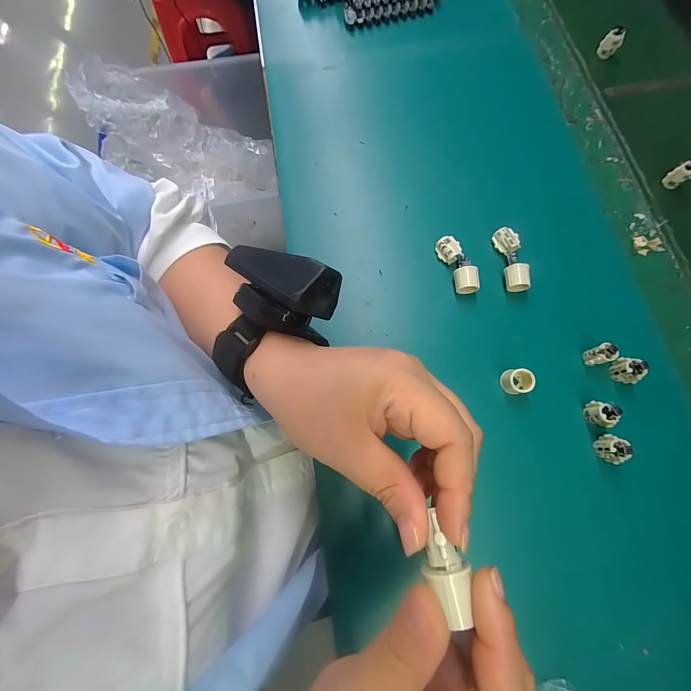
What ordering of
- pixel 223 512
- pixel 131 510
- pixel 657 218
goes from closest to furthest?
1. pixel 131 510
2. pixel 223 512
3. pixel 657 218

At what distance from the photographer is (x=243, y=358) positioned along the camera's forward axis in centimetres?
18.7

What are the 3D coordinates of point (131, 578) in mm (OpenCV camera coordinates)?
(-89, 97, 138)

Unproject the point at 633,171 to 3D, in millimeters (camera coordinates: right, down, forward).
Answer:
(286, -173, 331)

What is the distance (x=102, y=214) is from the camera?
207 mm

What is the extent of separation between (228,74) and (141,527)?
44.86 inches

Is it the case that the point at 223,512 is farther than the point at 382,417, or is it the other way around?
the point at 223,512

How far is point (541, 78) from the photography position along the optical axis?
35.8 cm

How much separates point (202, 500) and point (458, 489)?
0.380 feet

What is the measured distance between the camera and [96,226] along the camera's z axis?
0.664ft

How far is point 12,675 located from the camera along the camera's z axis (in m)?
0.111

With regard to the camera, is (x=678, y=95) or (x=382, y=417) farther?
(x=678, y=95)

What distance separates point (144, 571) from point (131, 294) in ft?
0.430

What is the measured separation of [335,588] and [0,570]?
20.5 centimetres

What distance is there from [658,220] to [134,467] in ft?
1.500

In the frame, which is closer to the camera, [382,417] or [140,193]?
[382,417]

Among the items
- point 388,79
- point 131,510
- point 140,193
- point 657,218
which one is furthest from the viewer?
point 388,79

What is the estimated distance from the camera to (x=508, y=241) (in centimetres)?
29.8

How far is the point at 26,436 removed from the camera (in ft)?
0.384

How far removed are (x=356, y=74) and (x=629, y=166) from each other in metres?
0.302

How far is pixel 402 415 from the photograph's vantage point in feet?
0.453

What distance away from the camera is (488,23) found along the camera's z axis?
369mm

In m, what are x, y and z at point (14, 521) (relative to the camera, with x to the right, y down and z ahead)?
(-0.120, 0.064, 0.121)
